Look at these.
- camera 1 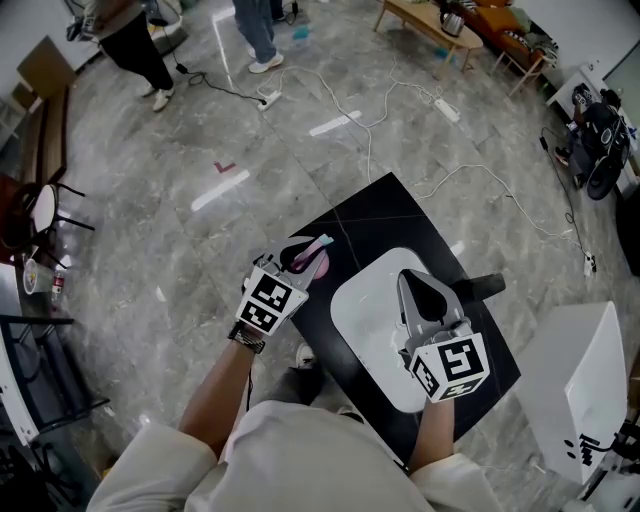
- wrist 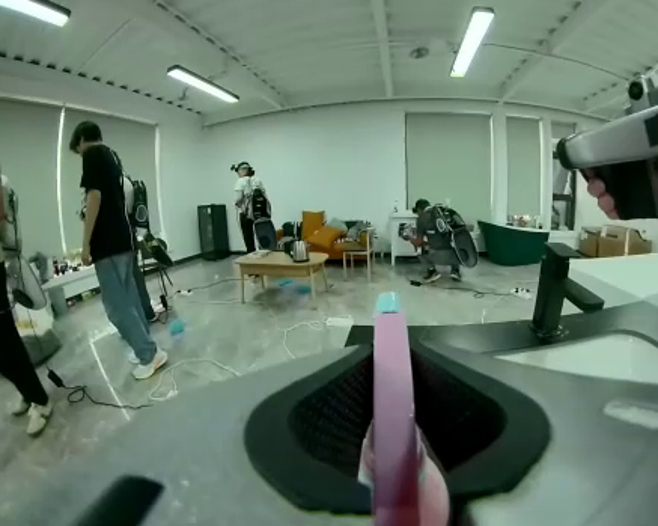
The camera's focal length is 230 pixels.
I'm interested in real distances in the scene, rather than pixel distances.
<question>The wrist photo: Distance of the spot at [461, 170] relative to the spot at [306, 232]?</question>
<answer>3.00 m.</answer>
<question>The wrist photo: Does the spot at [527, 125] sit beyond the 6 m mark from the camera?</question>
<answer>No.</answer>
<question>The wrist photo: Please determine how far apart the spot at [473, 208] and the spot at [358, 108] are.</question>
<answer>2.79 m.</answer>
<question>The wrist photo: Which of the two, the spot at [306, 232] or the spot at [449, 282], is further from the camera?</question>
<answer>The spot at [306, 232].</answer>
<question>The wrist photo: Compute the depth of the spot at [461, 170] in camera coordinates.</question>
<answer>3.34 m.</answer>
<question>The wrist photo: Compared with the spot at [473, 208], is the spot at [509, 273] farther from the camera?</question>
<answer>No.</answer>
